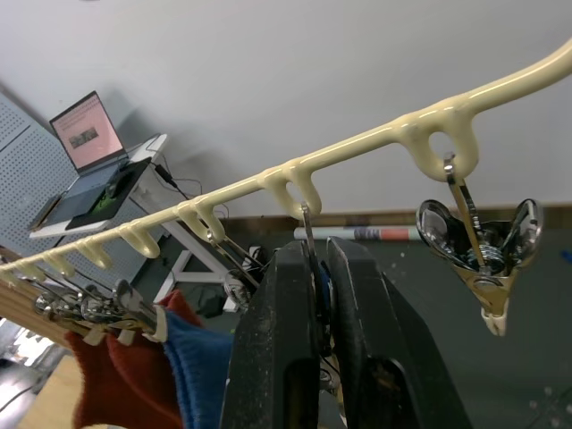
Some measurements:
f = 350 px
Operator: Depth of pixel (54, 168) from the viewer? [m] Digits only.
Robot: 1.508
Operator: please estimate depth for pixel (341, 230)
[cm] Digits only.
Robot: 125.4
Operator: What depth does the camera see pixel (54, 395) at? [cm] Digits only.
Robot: 51.7
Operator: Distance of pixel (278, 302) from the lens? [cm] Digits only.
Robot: 6.9
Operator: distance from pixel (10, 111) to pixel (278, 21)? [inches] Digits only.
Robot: 49.1
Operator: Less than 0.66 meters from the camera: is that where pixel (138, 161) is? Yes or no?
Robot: no
